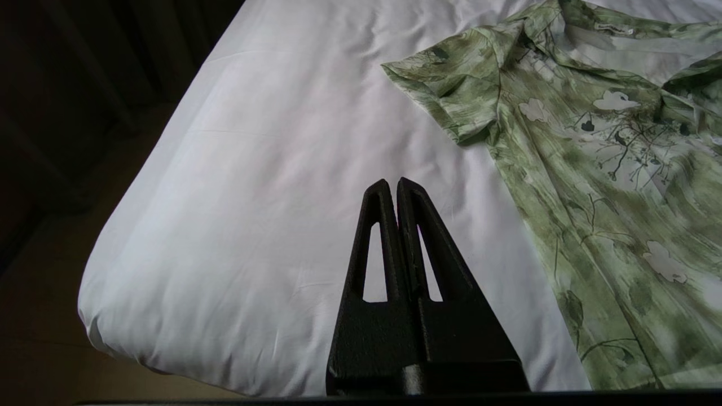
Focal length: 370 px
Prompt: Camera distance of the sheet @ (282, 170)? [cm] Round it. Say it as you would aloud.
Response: Thirty-five centimetres

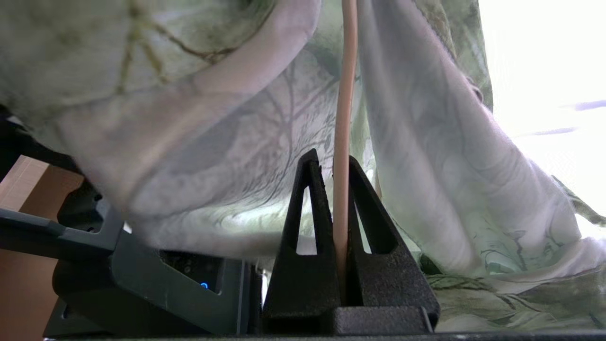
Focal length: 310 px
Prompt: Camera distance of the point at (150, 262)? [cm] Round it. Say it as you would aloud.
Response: Twenty-eight centimetres

